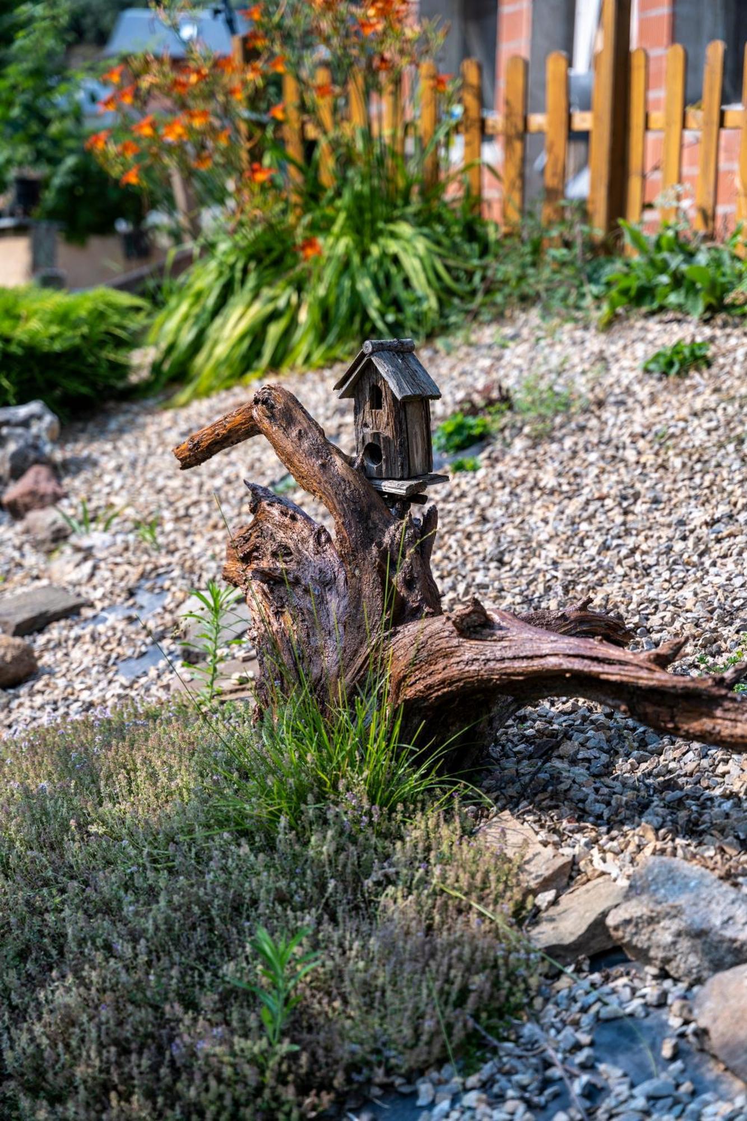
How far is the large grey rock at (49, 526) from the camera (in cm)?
593.8
